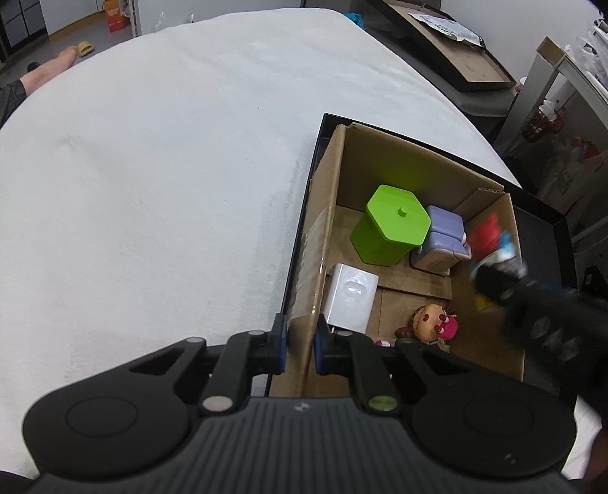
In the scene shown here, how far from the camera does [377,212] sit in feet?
0.641

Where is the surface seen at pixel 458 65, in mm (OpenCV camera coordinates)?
(375, -443, 483)

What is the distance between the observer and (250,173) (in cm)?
26.0

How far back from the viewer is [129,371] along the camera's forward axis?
0.069 metres

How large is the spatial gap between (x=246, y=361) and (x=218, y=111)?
0.297 meters

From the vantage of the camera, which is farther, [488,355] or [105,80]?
[105,80]

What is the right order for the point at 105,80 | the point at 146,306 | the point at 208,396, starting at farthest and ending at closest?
the point at 105,80
the point at 146,306
the point at 208,396

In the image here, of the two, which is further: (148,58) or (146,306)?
(148,58)

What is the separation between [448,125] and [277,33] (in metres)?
0.332

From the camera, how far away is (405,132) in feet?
1.057

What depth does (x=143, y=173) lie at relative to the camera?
9.56 inches

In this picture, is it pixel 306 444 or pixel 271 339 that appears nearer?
pixel 306 444

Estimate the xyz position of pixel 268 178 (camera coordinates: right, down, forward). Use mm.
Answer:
(-30, -71, 260)

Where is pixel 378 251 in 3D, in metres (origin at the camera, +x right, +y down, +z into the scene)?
(0.059, -0.001, 0.210)

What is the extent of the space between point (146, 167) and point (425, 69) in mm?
561

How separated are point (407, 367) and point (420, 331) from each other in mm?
138

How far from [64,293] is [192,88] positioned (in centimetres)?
28.5

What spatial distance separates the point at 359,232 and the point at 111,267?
0.212 meters

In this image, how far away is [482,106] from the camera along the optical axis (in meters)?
0.464

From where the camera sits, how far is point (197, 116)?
0.282 m

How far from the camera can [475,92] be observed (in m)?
0.470

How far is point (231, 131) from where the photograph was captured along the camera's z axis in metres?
0.278

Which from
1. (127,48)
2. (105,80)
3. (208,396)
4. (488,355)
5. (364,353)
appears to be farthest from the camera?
(127,48)
